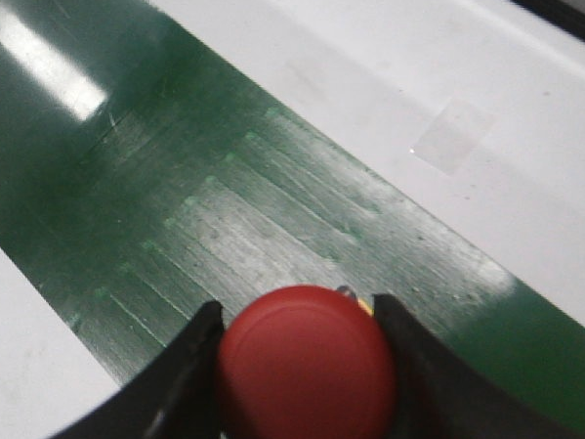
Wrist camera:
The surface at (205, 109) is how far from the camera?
~10 inches
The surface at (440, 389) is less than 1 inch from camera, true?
No
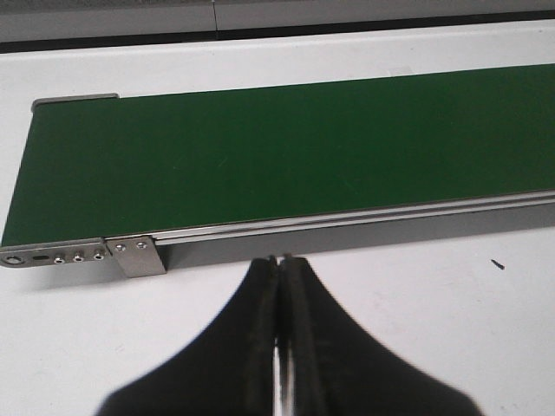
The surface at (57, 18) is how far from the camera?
~20 inches
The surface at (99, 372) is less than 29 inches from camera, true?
Yes
